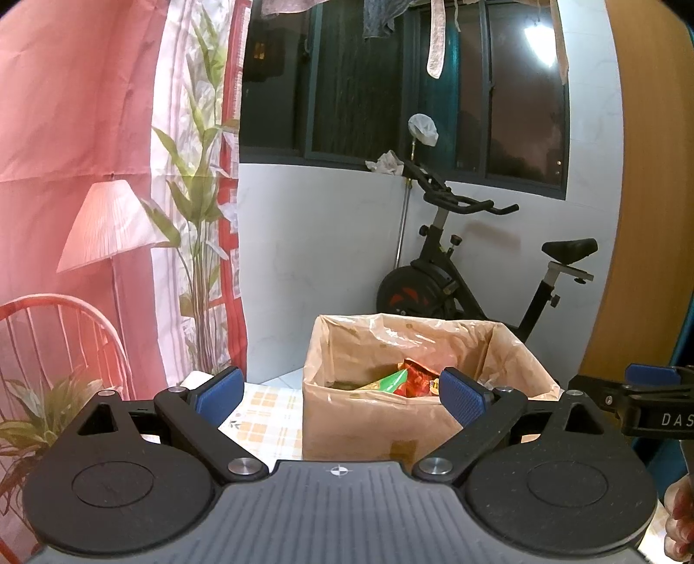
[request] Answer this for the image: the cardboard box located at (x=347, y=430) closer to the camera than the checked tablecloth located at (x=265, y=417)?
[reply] Yes.
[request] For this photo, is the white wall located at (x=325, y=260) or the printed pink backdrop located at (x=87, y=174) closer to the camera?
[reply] The printed pink backdrop.
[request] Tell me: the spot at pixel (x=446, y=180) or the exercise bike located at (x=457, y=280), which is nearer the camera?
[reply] The exercise bike located at (x=457, y=280).
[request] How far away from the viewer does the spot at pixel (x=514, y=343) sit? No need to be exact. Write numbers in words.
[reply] Forty-one centimetres.
